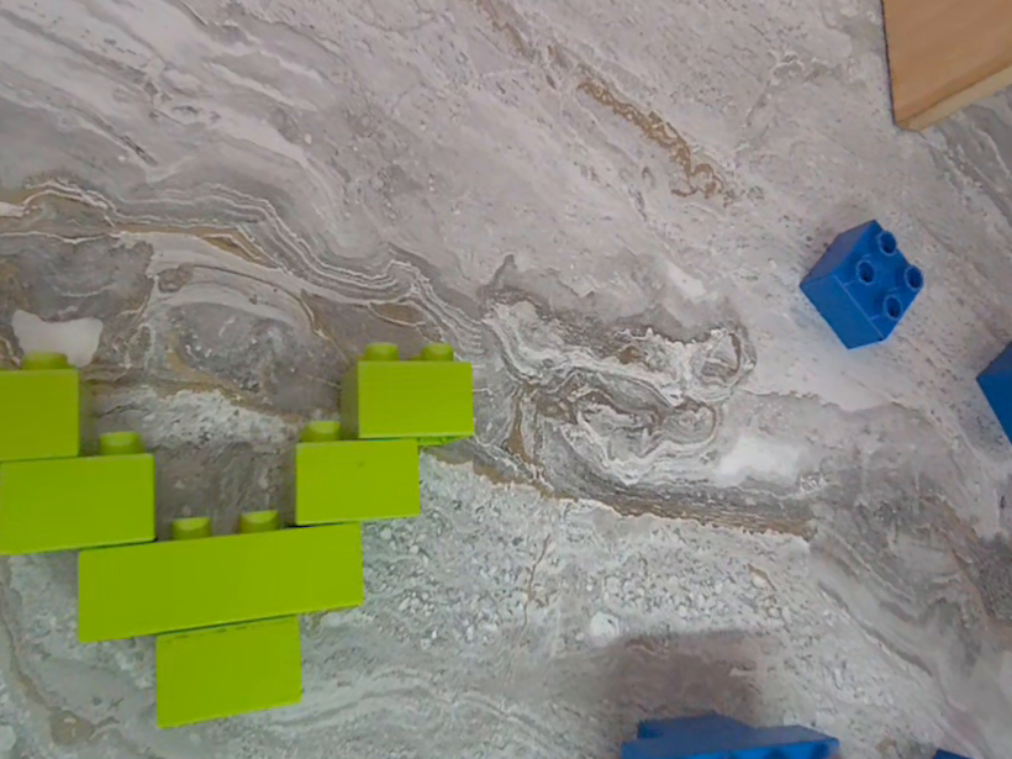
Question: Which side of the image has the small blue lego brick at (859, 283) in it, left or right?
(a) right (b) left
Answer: a

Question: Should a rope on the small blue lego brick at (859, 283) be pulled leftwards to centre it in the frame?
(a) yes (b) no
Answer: a

